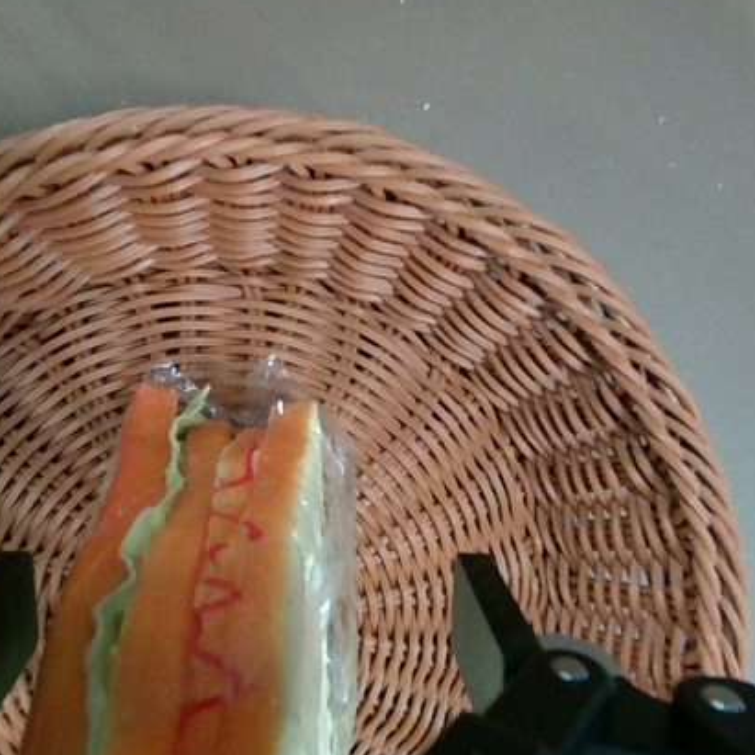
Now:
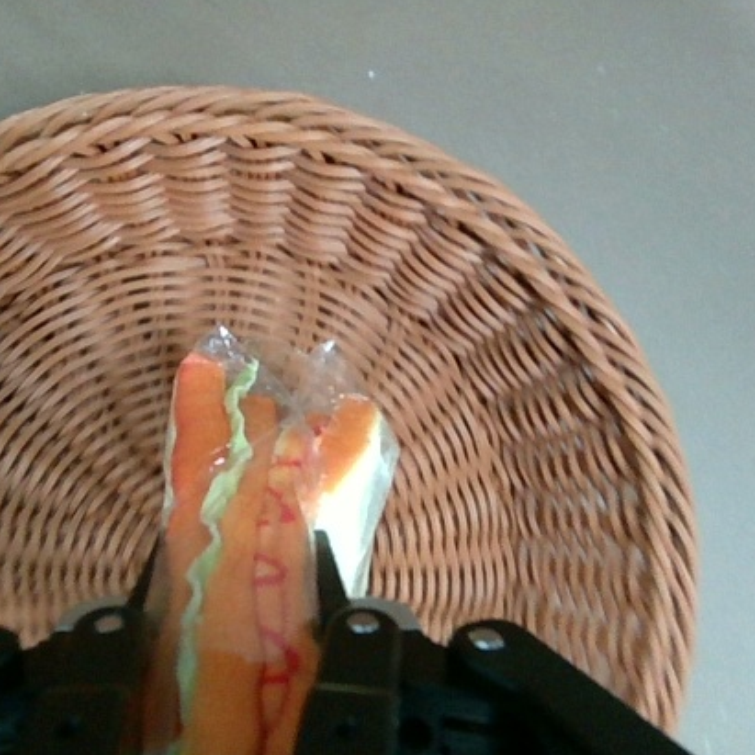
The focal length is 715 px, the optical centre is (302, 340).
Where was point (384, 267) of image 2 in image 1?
[431, 312]
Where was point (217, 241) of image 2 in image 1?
[255, 271]
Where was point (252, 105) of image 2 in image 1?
[315, 133]
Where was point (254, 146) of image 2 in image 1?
[312, 176]
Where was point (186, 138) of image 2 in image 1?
[240, 163]
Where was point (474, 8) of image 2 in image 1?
[536, 47]
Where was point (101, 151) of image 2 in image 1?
[148, 170]
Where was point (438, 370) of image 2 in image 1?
[477, 423]
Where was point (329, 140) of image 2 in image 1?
[393, 177]
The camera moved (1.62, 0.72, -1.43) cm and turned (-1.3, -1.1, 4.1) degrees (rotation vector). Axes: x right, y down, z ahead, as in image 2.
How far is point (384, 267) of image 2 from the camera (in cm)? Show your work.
Match in image 1: (431, 312)
Lens distortion: small
Without the rotation = (431, 312) rotated by (1.3, 1.1, -4.1) degrees = (442, 286)
Disparity in x = 442 - 384 = 58 px
Pixels from centre = 442 - 302 = 140 px
Depth = (focal length × move right - pixels from centre × move ahead) / disparity = (715 × 1.62 - 140 × (-1.43)) / 58 = (1158.3 - (-200.2)) / 58 = 1358.5 / 58 = 23.4 cm
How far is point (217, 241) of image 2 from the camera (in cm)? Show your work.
Match in image 1: (255, 271)
Lens distortion: small
Without the rotation = (255, 271) rotated by (1.3, 1.1, -4.1) degrees = (263, 258)
Disparity in x = 263 - 217 = 46 px
Pixels from centre = 263 - 302 = -39 px
Depth = (focal length × move right - pixels from centre × move ahead) / disparity = (715 × 1.62 - (-39) × (-1.43)) / 46 = (1158.3 - 55.77) / 46 = 1102.53 / 46 = 24.0 cm
